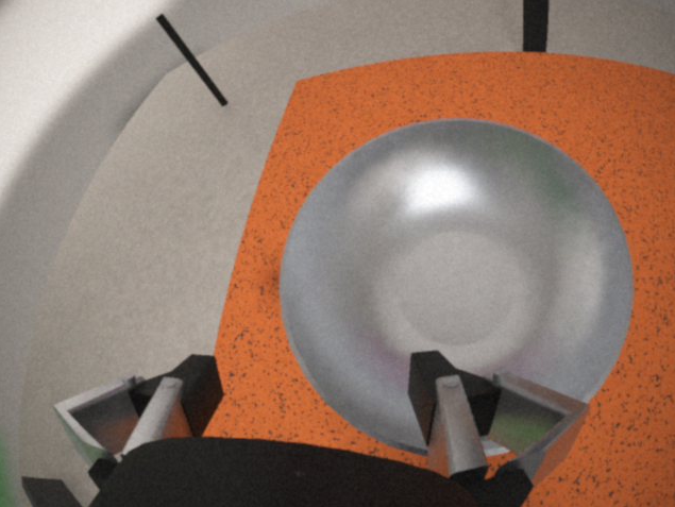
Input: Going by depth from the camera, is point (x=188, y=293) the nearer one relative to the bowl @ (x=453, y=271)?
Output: No.
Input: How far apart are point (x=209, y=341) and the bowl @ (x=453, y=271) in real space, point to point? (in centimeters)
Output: Straight line: 140.8 cm.
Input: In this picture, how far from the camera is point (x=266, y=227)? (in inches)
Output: It's roughly 10.5 in from the lens.
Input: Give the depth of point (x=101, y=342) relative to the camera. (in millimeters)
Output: I'd estimate 1644 mm.
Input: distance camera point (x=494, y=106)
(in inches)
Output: Somewhere near 9.6 in.
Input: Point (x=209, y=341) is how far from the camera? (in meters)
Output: I'd estimate 1.333 m.
